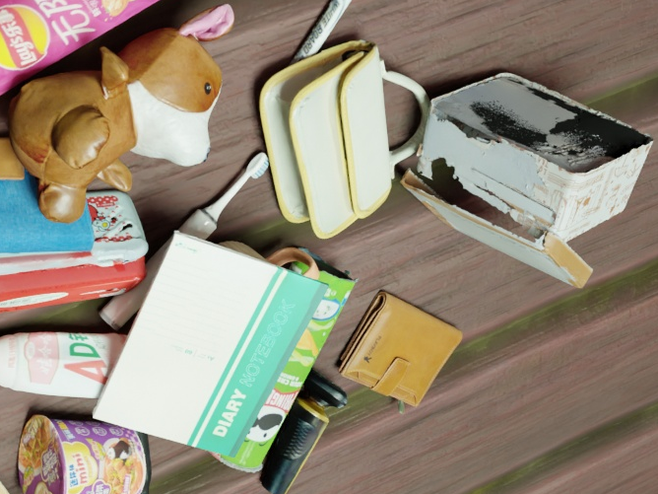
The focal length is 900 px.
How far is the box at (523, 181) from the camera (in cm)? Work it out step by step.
Edges: (428, 115), (624, 210)
Actual span across the line of sight ≈ 21.3 cm
Span in pixels = √((624 - 428)² + (210 - 115)²) = 218 px
Distance from the camera = focal length × actual span / span in pixels = 900 × 21.3 / 218 = 87.9 cm
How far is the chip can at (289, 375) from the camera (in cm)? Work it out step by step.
Edges: (323, 260), (241, 472)
Actual span across the line of sight ≈ 23.9 cm
Span in pixels = √((323 - 241)² + (472 - 260)²) = 227 px
Distance from the camera = focal length × actual span / span in pixels = 900 × 23.9 / 227 = 94.8 cm
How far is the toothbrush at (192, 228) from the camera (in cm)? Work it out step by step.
Edges: (267, 156), (106, 323)
Actual span across the line of sight ≈ 22.3 cm
Span in pixels = √((267 - 106)² + (323 - 156)²) = 232 px
Distance from the camera = focal length × actual span / span in pixels = 900 × 22.3 / 232 = 86.5 cm
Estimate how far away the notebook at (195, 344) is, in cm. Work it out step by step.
Edges: (251, 257), (168, 440)
Actual span across the line of sight ≈ 18.4 cm
Span in pixels = √((251 - 168)² + (440 - 257)²) = 201 px
Distance from the camera = focal length × actual span / span in pixels = 900 × 18.4 / 201 = 82.4 cm
